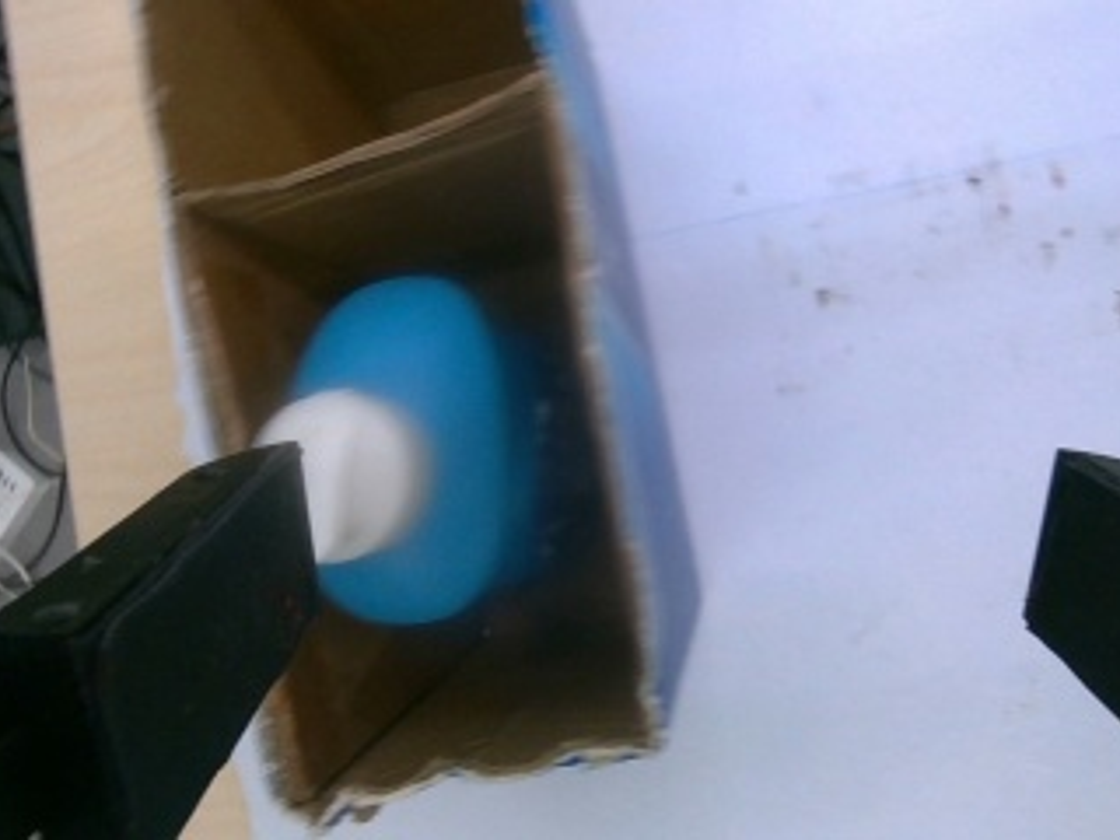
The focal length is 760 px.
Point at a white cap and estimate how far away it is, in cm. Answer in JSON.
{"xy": [358, 470], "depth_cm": 14.5}
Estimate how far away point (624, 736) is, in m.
0.18
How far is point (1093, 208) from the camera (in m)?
0.30
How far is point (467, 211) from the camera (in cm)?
23.3
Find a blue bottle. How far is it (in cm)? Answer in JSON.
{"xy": [453, 456], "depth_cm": 16.8}
